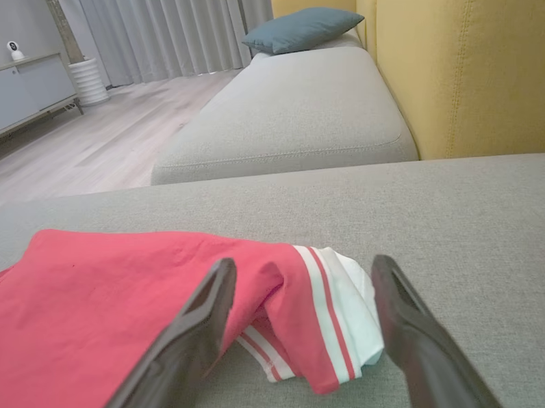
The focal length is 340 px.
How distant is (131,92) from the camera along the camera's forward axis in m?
3.643

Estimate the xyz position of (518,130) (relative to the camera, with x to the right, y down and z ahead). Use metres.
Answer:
(0.386, -0.118, 0.509)

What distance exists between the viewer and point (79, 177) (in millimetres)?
1774

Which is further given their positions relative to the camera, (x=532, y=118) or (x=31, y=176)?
(x=31, y=176)

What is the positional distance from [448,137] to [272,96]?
494mm

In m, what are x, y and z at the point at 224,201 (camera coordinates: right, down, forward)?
(-0.061, -0.002, 0.441)

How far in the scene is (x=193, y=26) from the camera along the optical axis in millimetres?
3711

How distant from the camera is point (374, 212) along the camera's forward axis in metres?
0.350

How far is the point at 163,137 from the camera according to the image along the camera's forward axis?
83.07 inches

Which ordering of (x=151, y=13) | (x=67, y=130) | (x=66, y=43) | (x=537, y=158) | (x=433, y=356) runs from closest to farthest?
(x=433, y=356) → (x=537, y=158) → (x=67, y=130) → (x=66, y=43) → (x=151, y=13)

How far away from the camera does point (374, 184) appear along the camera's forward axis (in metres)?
0.411

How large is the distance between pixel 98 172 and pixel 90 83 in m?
1.955

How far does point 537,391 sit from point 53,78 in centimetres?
346.9

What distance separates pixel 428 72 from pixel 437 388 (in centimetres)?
64.5

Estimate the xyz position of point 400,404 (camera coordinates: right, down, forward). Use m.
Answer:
(0.077, 0.121, 0.186)

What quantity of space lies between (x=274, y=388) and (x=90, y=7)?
15.000 ft

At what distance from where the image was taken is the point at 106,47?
396.3cm

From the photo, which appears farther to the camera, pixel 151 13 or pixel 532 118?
pixel 151 13

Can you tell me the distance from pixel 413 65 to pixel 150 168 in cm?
133.3

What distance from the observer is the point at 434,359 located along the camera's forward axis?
2.53 inches

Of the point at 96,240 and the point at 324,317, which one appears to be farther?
the point at 96,240

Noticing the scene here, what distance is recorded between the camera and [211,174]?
2.304 feet

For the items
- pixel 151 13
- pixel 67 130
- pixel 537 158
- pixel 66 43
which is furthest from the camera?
pixel 151 13
